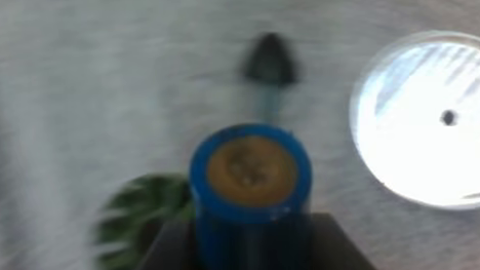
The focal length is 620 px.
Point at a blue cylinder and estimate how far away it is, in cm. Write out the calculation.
Position in the image: (249, 171)
Opposite edges: (196, 215), (306, 215)
Span in pixels = 306 - 196 = 110 px
Physical span ≈ 1.4 cm
Distance from the camera = focal length × physical span / span in pixels = 620 × 1.4 / 110 = 7.9 cm
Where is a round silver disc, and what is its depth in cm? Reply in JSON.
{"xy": [423, 154], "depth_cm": 17.2}
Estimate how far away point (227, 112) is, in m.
0.205
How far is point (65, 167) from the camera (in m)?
0.212
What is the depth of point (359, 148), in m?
0.194
